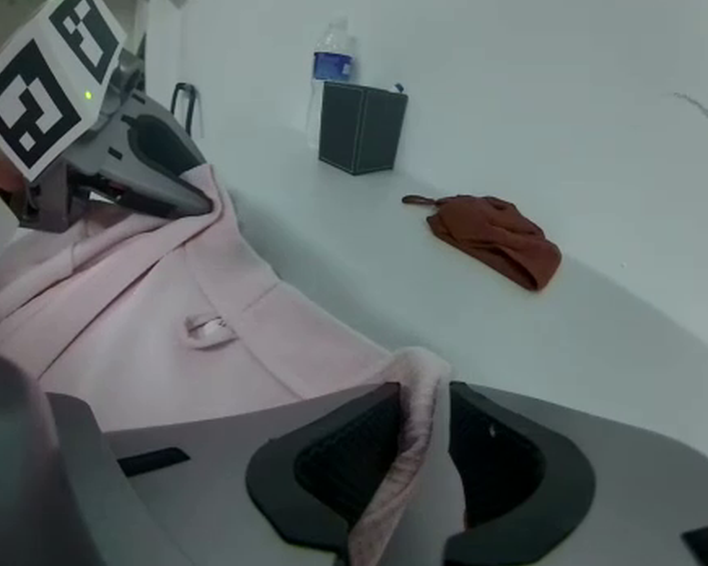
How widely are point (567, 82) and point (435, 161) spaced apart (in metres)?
0.20

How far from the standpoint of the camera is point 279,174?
0.32 meters

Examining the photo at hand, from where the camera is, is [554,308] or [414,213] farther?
[414,213]

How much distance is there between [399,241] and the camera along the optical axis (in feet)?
0.73

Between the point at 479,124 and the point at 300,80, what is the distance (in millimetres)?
400

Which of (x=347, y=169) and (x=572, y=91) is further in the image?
(x=347, y=169)

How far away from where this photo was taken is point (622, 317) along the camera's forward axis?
5.98 inches

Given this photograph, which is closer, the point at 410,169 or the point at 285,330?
the point at 285,330

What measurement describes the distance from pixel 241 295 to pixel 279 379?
0.06 meters

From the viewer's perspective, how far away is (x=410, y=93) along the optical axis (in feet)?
0.94

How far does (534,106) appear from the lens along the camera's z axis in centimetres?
18.5

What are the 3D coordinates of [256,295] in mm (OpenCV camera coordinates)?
(-64, 8, 162)

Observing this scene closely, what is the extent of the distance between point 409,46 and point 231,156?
0.31 metres

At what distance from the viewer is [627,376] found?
0.11m

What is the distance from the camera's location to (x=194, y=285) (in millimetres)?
169

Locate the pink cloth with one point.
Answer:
[412,413]

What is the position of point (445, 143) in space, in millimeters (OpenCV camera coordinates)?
(118, -192, 289)

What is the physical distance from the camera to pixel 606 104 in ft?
0.42
